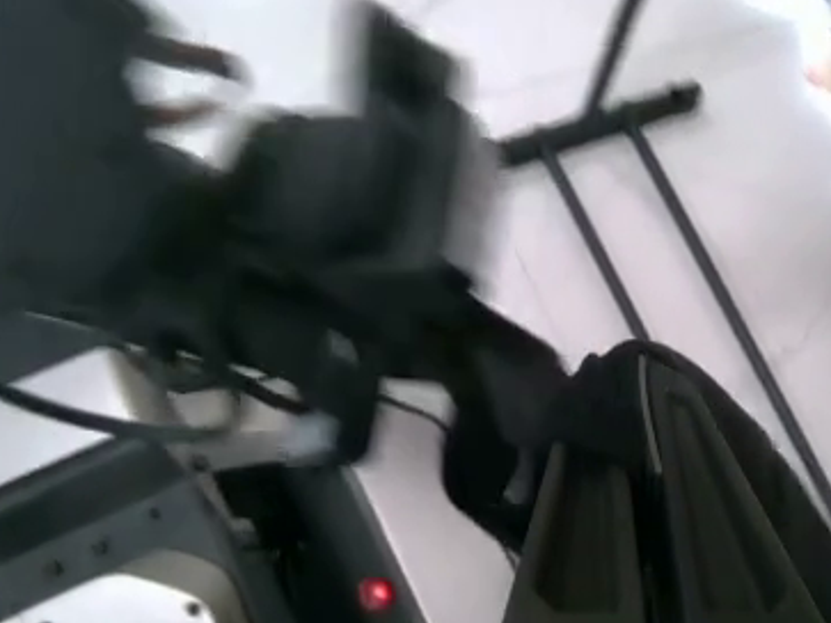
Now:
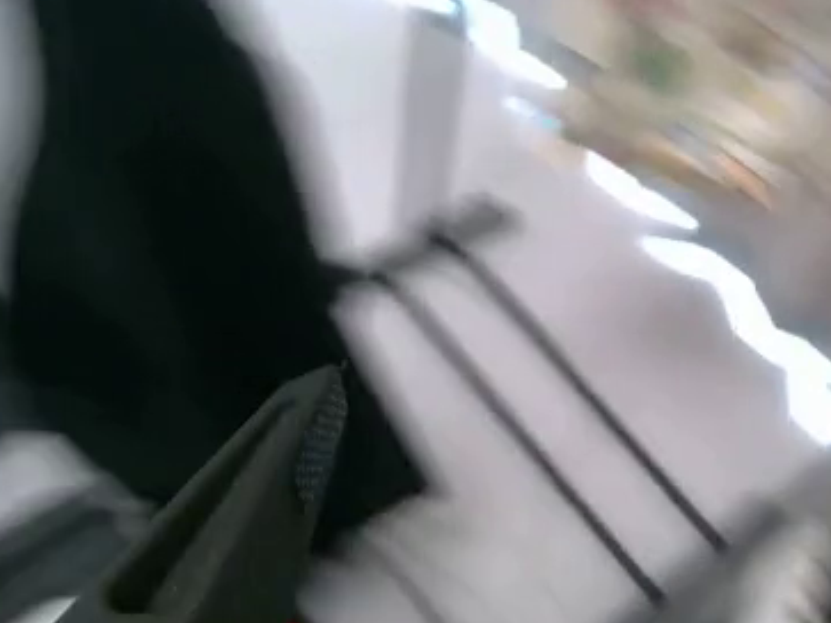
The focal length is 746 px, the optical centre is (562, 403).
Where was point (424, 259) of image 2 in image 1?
[594, 142]
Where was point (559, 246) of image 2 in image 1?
[749, 153]
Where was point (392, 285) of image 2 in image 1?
[548, 164]
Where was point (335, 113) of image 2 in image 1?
out of view
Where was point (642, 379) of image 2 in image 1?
[809, 336]
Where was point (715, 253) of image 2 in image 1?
out of view
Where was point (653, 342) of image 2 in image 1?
out of view
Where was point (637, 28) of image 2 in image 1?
out of view
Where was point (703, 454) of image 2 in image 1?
out of view
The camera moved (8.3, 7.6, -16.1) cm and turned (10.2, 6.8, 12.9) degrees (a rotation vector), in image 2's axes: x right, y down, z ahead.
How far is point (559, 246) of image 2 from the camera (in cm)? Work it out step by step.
Match in image 1: (749, 153)
Lens distortion: small
With the camera's turn undone = (749, 153) rotated by (-10.2, -6.8, -12.9) degrees = (610, 273)
Disparity in x = 610 − 559 = 51 px
Pixels from centre = 610 − 562 = 48 px
Depth = (focal length × move right − pixels from centre × move ahead) ÷ disparity = (746 × 8.3 − 48 × (-16.1)) ÷ 51 = (6191.8 − (-772.8)) ÷ 51 = 6964.6 ÷ 51 = 136.6 cm
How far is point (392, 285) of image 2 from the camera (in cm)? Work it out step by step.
Match in image 1: (548, 164)
Lens distortion: small
With the camera's turn undone = (548, 164) rotated by (-10.2, -6.8, -12.9) degrees = (424, 320)
Disparity in y = 320 − 285 = 35 px
Pixels from centre = 320 − 403 = -83 px
Depth = (focal length × move down − pixels from centre × move ahead) ÷ disparity = (746 × 7.6 − (-83) × (-16.1)) ÷ 35 = (5669.6 − 1336.3) ÷ 35 = 4333.3 ÷ 35 = 123.8 cm
